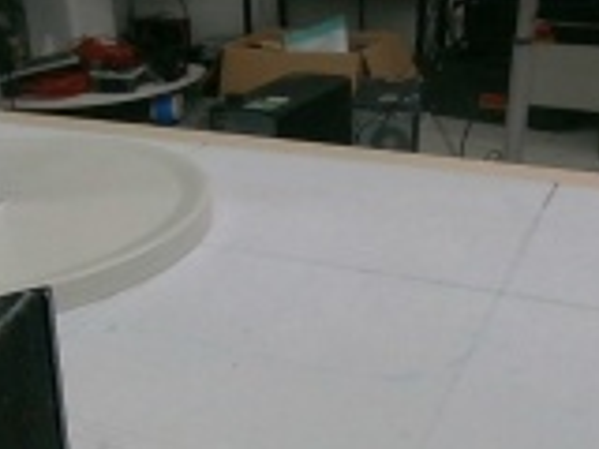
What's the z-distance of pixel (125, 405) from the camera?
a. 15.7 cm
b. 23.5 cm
b
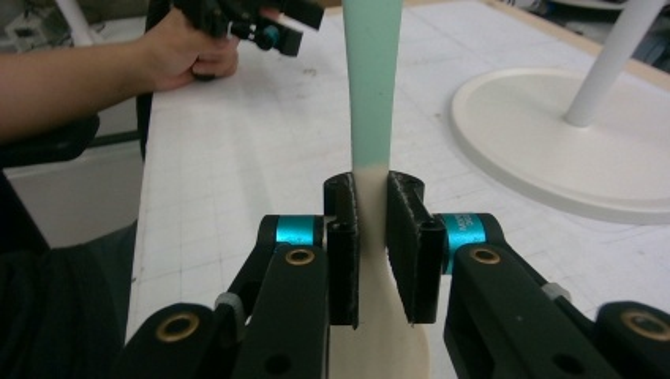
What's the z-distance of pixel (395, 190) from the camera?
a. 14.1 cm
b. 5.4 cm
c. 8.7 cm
c
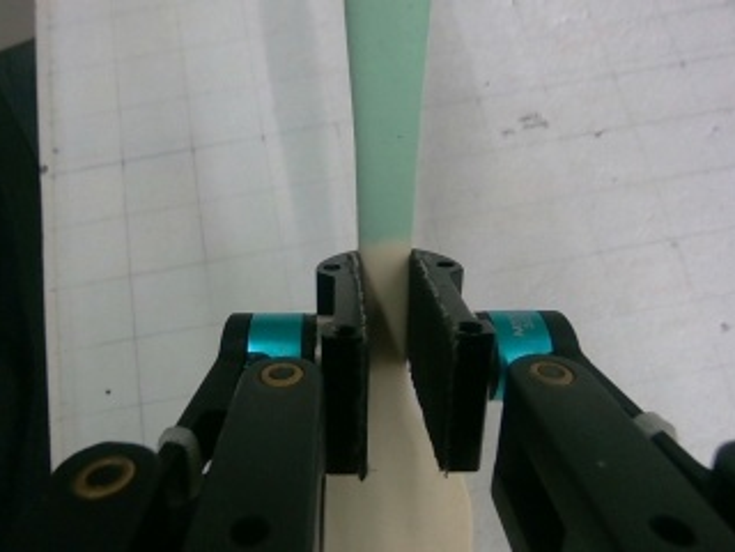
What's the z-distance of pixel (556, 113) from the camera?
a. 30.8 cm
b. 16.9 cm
b
